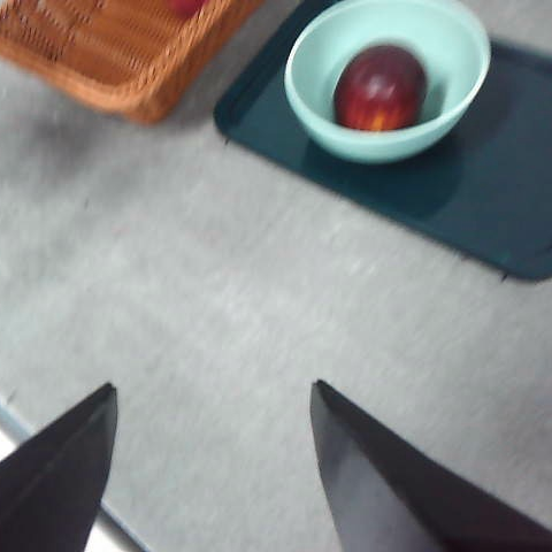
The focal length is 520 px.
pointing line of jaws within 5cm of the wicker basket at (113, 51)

Nope

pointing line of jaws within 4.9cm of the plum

Nope

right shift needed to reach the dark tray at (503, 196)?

Yep

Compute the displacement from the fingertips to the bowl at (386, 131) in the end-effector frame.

Right 10.9cm / up 3.7cm / forward 23.4cm

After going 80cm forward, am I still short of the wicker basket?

Nope

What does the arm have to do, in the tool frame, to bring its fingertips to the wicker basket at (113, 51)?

Left 9.0cm / up 9.0cm / forward 40.9cm

